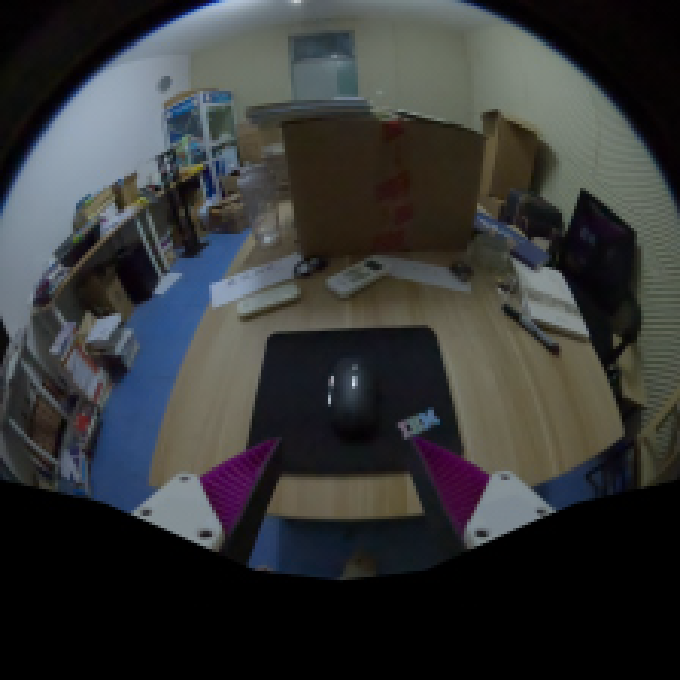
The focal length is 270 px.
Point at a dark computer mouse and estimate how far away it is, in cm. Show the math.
Location: (353, 387)
Endpoints: (353, 359), (353, 438)
Size in pixels = 438 - 359 = 79 px
Real size ≈ 9.4 cm
Distance from the camera = focal length × real size / size in pixels = 270 × 9.4 / 79 = 32.1 cm
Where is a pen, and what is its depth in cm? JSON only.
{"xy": [508, 311], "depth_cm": 42.1}
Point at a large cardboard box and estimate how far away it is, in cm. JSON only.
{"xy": [365, 183], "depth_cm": 44.5}
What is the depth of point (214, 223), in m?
2.52
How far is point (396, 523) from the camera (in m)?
0.75
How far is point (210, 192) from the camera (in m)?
2.59
